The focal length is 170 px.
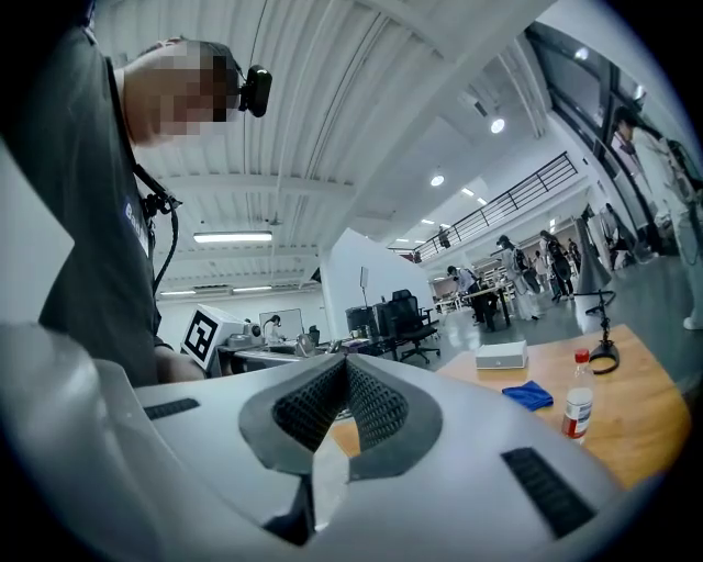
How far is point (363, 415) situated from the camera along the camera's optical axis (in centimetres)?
8.3

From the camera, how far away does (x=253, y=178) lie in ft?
5.279

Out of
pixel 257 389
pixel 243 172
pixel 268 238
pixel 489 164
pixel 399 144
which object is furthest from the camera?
pixel 489 164

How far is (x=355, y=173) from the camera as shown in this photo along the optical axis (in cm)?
202.2

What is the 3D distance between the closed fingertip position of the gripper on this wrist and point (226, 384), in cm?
7.0

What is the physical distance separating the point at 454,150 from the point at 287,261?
4.849 m

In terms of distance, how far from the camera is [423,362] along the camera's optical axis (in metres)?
2.099

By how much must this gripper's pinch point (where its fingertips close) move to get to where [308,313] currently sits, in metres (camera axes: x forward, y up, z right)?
(4.509, -0.976, -1.197)

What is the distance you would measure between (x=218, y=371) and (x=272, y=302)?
4.767 meters

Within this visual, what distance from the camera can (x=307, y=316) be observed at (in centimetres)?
457.5

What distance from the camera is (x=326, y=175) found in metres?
1.945

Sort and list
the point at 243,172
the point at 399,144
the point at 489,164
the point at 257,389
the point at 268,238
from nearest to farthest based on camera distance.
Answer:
the point at 257,389 → the point at 399,144 → the point at 243,172 → the point at 268,238 → the point at 489,164

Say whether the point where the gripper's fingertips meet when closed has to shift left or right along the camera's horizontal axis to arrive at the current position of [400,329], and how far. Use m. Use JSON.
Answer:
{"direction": "right", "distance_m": 0.823}

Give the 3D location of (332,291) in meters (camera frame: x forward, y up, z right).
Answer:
(3.402, -0.288, -0.371)

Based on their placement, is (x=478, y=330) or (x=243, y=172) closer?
(x=243, y=172)

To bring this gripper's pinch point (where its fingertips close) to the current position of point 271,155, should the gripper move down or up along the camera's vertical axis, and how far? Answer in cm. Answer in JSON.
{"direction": "up", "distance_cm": 138.1}

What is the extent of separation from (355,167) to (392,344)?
2.244 m

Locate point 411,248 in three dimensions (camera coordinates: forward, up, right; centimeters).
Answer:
(540.8, 98.3, 207.7)

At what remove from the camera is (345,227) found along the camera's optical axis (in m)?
2.828

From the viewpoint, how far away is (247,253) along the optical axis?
10.557ft

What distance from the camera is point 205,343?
15.6 cm

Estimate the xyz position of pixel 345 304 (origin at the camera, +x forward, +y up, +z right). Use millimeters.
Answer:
(3442, -569, -100)

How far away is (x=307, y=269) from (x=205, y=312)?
443.1cm

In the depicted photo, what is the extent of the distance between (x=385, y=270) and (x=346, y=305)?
1.400m

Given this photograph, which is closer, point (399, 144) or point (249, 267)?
point (399, 144)

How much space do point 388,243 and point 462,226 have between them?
2667 millimetres

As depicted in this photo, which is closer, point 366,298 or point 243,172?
point 243,172
